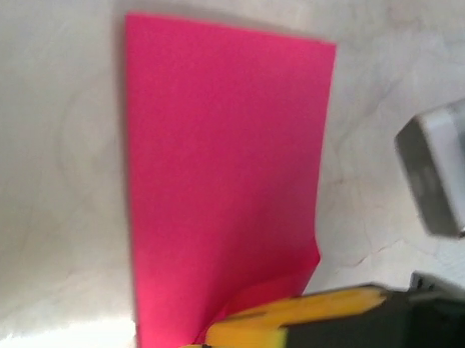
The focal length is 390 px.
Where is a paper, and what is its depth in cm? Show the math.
Location: (226, 103)
Edge pixels: (230, 27), (235, 310)
Span in pixels = sqrt((235 - 230)^2 + (310 - 27)^2) = 283 px
True span: about 10.7 cm
Distance = focal length * true span / span in pixels = 390 * 10.7 / 283 = 14.7 cm
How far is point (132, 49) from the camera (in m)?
0.11
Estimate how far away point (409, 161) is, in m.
0.14
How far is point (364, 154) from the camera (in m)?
0.20
